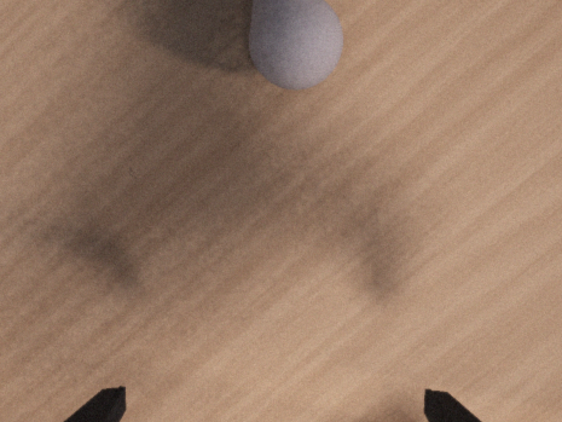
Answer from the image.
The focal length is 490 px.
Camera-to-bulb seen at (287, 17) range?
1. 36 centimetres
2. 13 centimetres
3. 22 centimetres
2
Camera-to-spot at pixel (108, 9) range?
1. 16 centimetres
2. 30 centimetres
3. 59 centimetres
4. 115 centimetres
1
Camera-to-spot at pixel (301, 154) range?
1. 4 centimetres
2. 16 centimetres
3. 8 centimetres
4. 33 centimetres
2
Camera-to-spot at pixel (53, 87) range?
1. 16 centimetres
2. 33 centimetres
1
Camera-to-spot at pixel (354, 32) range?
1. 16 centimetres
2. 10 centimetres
1
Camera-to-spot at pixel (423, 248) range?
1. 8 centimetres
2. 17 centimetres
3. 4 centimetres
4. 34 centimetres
2
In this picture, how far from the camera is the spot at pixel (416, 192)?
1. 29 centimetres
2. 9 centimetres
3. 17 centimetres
3
